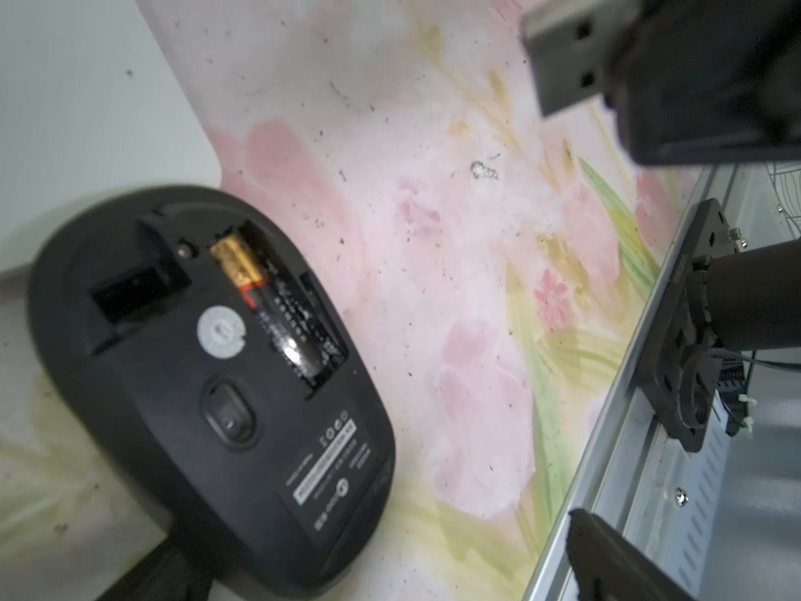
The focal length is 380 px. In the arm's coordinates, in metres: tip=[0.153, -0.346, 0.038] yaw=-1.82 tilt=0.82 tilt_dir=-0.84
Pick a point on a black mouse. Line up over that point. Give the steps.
Black mouse: at (210, 376)
Spot straight below the gripper: (377, 528)
Offset right in the picture ≈ -0.046 m
Offset up in the picture ≈ 0.037 m
Picture right, in the arm's axes = (cos(yaw), sin(yaw)) = (cos(-1.82), sin(-1.82)) = (-0.247, -0.969)
Picture up, in the arm's axes = (-sin(yaw), cos(yaw)) = (0.969, -0.247)
Move = offset right × picture right + offset up × picture up = -0.046 × (-0.247, -0.969) + 0.037 × (0.969, -0.247) = (0.047, 0.035) m
Goal = tip + move = (0.153, -0.346) + (0.047, 0.035) = (0.200, -0.311) m
Length of the move = √(0.047² + 0.035²) = 0.059 m
Lined up already (within 0.02 m)? 0.059 ≥ 0.02, so no
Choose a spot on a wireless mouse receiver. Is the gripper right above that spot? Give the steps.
Wireless mouse receiver: at (564, 63)
Spot straight below the gripper: (377, 528)
Offset right in the picture ≈ -0.014 m, ignoring height (the point only appears right of the landing spot because of the viewpoint)
Offset up in the picture ≈ 0.071 m
Picture right, in the arm's axes = (cos(yaw), sin(yaw)) = (cos(-1.82), sin(-1.82)) = (-0.247, -0.969)
Picture up, in the arm's axes = (-sin(yaw), cos(yaw)) = (0.969, -0.247)
Move = offset right × picture right + offset up × picture up = -0.014 × (-0.247, -0.969) + 0.071 × (0.969, -0.247) = (0.072, -0.004) m
Goal = tip + move = (0.153, -0.346) + (0.072, -0.004) = (0.225, -0.350) m
Length of the move = √(0.072² + (-0.004)²) = 0.072 m
Lined up (within 0.02 m)? 0.072 ≥ 0.02, so no
